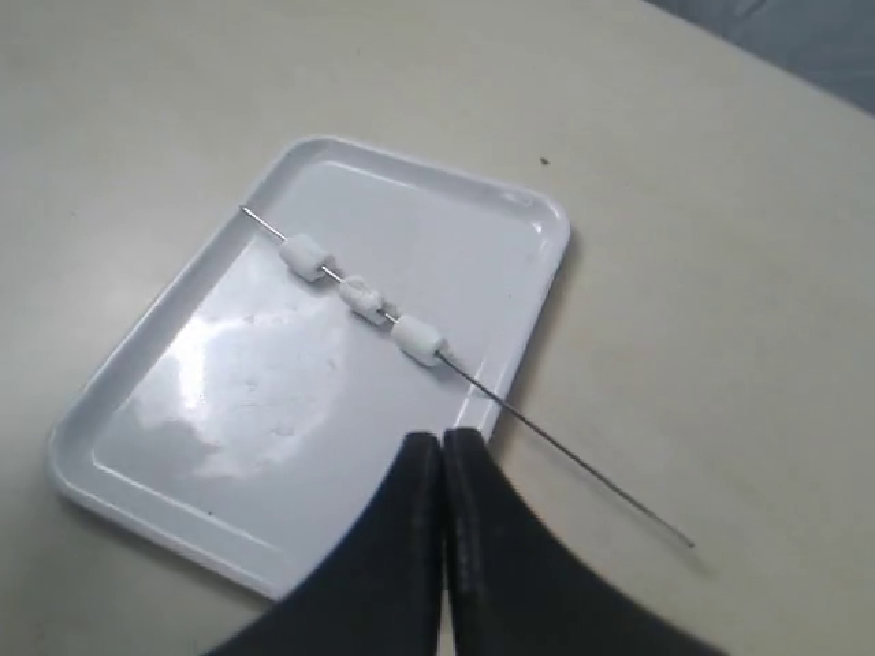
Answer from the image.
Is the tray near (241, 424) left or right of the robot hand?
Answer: Left.
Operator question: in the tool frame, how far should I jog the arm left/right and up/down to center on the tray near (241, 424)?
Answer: Left by 0.096 meters / down by 0.102 meters.
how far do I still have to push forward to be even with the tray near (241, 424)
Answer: 0.195 meters.
